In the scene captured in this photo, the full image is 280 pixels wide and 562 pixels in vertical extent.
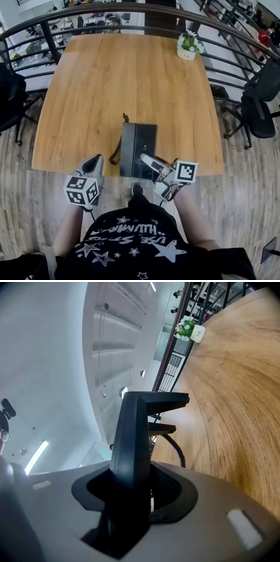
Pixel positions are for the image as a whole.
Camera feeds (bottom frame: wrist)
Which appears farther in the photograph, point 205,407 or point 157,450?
point 157,450

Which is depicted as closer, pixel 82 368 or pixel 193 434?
pixel 193 434

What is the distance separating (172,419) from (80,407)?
2383mm

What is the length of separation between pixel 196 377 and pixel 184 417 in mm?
228

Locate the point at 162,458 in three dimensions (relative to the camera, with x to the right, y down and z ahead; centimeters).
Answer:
(12.4, 20.5, 43.1)

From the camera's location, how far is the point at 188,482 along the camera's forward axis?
0.057 metres

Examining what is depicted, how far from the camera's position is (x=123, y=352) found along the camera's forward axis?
3709 millimetres

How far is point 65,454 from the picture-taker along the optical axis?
7.218ft

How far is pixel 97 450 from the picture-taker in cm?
314.7

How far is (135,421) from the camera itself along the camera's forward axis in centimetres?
10.2

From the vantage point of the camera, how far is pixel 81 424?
9.038 ft

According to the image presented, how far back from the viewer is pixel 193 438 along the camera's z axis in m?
0.242

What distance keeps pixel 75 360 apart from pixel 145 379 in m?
5.723

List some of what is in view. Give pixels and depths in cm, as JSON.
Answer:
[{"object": "telephone", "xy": [134, 441], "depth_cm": 9.4}]

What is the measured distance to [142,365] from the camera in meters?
5.197

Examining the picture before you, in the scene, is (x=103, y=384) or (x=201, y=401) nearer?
(x=201, y=401)

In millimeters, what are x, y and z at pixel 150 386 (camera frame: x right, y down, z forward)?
(853, -2899, 6441)

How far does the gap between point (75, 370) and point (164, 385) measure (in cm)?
601.1
